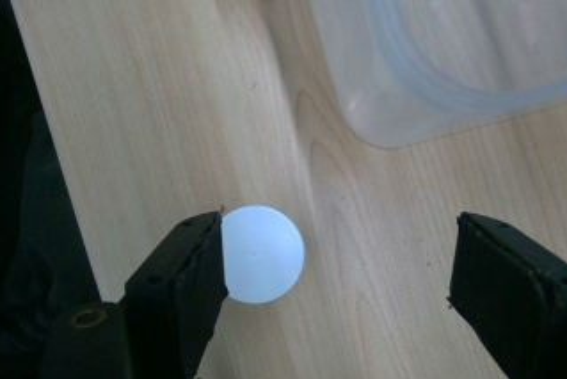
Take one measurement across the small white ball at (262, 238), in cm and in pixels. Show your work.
Real span ≈ 3.9 cm
Endpoints: (261, 204), (266, 300)
Span in the image = √((266 - 261)² + (300 - 204)²) = 96 px
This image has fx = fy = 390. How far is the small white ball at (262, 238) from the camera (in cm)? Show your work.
Depth = focal length × real span / span in the image = 390 × 3.9 / 96 = 15.8 cm
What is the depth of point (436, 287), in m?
0.217
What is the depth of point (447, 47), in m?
0.220
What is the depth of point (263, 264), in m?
0.155
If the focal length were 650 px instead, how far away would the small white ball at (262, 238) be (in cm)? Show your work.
Depth = focal length × real span / span in the image = 650 × 3.9 / 96 = 26.4 cm
